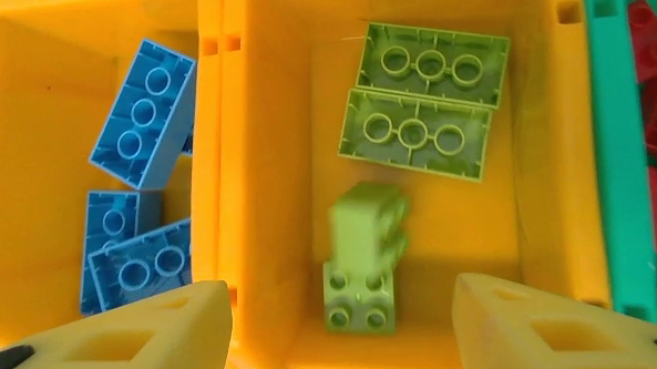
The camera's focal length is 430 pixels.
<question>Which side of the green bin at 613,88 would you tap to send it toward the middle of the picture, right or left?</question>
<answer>right</answer>
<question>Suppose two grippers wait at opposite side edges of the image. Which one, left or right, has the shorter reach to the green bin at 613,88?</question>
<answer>right</answer>
